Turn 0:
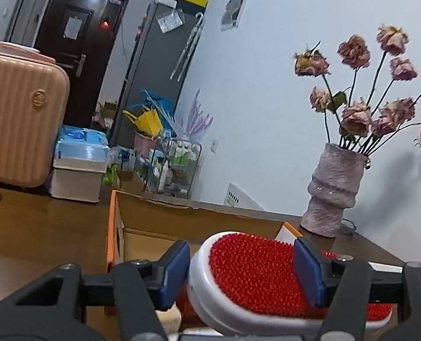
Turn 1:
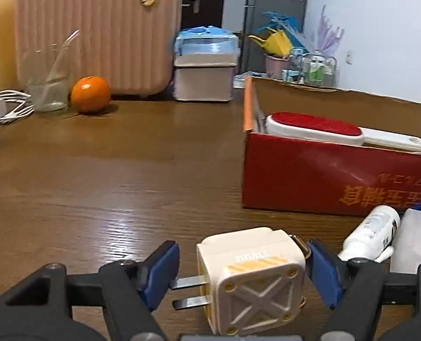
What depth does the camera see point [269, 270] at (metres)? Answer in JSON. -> {"result_m": 0.12}
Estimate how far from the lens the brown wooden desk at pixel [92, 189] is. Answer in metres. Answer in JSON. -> {"result_m": 0.30}
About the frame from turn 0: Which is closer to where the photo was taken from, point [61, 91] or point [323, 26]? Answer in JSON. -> {"result": "point [61, 91]"}
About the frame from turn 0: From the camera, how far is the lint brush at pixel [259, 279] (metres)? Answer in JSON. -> {"result_m": 0.13}
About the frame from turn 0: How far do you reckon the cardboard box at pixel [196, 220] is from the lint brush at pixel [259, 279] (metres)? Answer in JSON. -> {"result_m": 0.44}
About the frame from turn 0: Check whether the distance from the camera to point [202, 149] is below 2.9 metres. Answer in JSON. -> {"result": true}
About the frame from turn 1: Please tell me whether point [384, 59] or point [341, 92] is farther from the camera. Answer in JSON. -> {"result": "point [384, 59]"}
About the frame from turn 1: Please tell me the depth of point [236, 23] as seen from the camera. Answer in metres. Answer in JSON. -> {"result_m": 4.39}
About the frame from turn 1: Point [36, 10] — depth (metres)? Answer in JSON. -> {"result_m": 0.46}
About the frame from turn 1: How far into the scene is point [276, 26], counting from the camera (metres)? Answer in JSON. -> {"result_m": 2.60}
